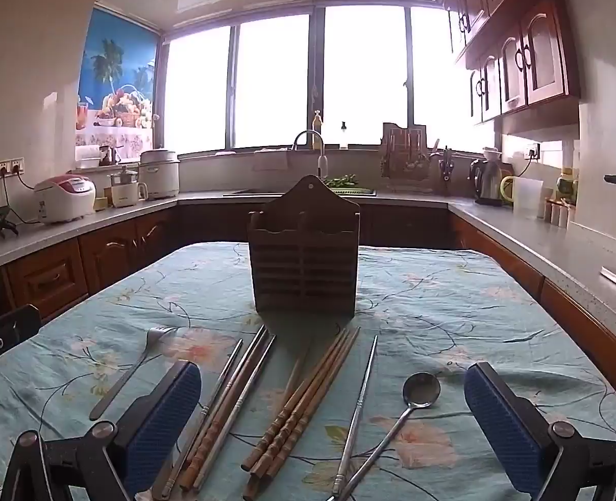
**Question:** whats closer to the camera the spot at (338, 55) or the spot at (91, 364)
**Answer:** the spot at (91, 364)

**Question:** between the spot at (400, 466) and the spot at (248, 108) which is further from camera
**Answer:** the spot at (248, 108)

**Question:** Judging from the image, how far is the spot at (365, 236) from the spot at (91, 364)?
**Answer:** 1205 mm

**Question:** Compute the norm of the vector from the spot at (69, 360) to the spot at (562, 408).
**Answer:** 511 mm

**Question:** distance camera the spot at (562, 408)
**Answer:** 181 mm

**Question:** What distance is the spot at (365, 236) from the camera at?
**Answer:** 1355 mm

